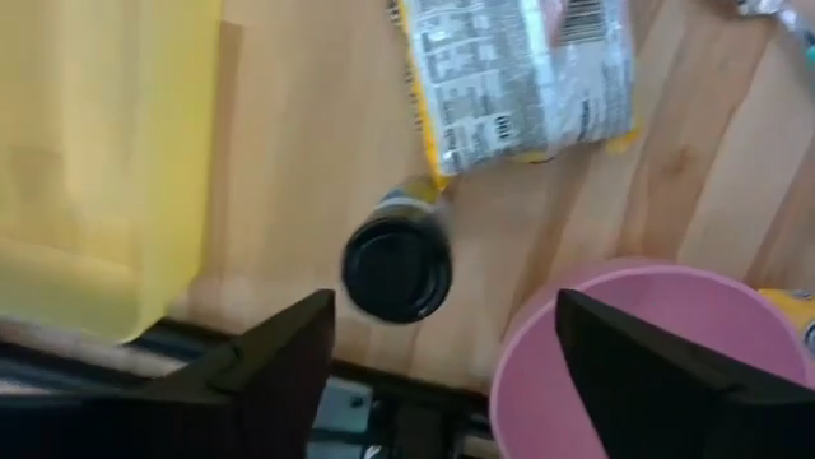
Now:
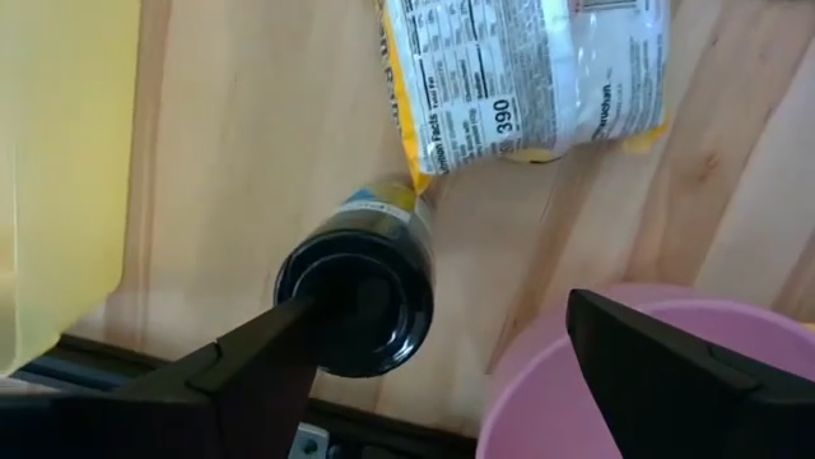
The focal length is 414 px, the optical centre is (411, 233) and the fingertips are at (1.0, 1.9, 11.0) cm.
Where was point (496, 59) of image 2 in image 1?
[496, 85]
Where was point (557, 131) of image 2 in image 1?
[547, 138]
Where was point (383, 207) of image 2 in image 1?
[413, 202]
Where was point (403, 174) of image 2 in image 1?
[426, 176]
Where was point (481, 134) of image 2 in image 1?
[488, 143]
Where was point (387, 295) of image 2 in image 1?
[419, 263]
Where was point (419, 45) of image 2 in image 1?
[437, 76]
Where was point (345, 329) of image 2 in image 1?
[391, 288]
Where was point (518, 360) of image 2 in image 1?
[521, 320]
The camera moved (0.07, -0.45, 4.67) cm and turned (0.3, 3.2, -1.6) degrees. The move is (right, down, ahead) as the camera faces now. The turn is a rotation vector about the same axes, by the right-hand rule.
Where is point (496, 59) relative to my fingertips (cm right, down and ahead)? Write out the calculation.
In image 1: (496, 85)
Lens distortion: small
Without the rotation = (496, 85) rotated by (-0.3, -3.2, 1.6) degrees = (476, 91)
Parallax in y = 91 − 59 = 32 px
Pixels from centre = 91 − 233 = -142 px
Depth = (focal length × move down − pixels from centre × move ahead) / parallax = (414 × (-0.45) − (-142) × 4.67) / 32 = (-186.3 − (-663.14)) / 32 = 476.84 / 32 = 14.9 cm
Right of the camera = (x − centre x) × depth / focal length = (496 − 411) × 14.9 / 414 = 3.1 cm
Down from the camera = (y − centre y) × depth / focal length = (59 − 233) × 14.9 / 414 = -6.3 cm
From the fingertips = (right, down, depth) − fingertips = (3.1, -6.3, 14.9) − (1.0, 1.9, 11.0) = (2.1, -8.2, 3.9) cm
Is that point where the fingertips would close? no
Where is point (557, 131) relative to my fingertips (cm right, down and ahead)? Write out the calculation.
In image 1: (547, 138)
Lens distortion: small
Without the rotation = (547, 138) rotated by (-0.3, -3.2, 1.6) degrees = (524, 145)
Parallax in x = 524 − 557 = -33 px
Pixels from centre = 524 − 411 = 113 px
Depth = (focal length × move right − pixels from centre × move ahead) / parallax = (414 × 0.07 − 113 × 4.67) / (-33) = (28.98 − 527.71) / (-33) = -498.73 / (-33) = 15.1 cm
Right of the camera = (x − centre x) × depth / focal length = (557 − 411) × 15.1 / 414 = 5.3 cm
Down from the camera = (y − centre y) × depth / focal length = (131 − 233) × 15.1 / 414 = -3.7 cm
From the fingertips = (right, down, depth) − fingertips = (5.3, -3.7, 15.1) − (1.0, 1.9, 11.0) = (4.3, -5.6, 4.1) cm
Is that point where the fingertips would close? no
